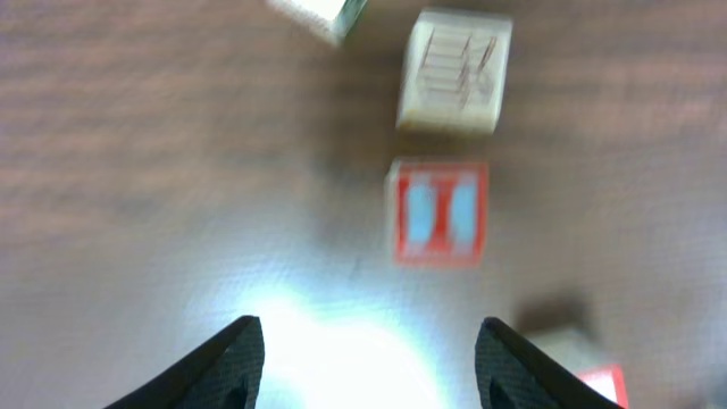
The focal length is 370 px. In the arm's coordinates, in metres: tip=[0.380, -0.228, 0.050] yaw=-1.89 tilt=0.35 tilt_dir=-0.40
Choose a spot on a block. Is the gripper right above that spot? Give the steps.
Block: at (458, 49)
Where the gripper would land: (360, 271)
Error right in the picture ≈ 0.029 m
Error up in the picture ≈ 0.080 m
Picture right, in the arm's axes = (cos(yaw), sin(yaw)) = (cos(-1.89), sin(-1.89)) = (-0.314, -0.949)
Picture up, in the arm's axes = (-sin(yaw), cos(yaw)) = (0.949, -0.314)
Move = error right × picture right + error up × picture up = 0.029 × (-0.314, -0.949) + 0.080 × (0.949, -0.314) = (0.067, -0.053) m
Goal = tip + move = (0.380, -0.228) + (0.067, -0.053) = (0.447, -0.281) m
Length of the move = √(0.067² + (-0.053)²) = 0.085 m
Lined up (within 0.02 m)? 0.085 ≥ 0.02, so no
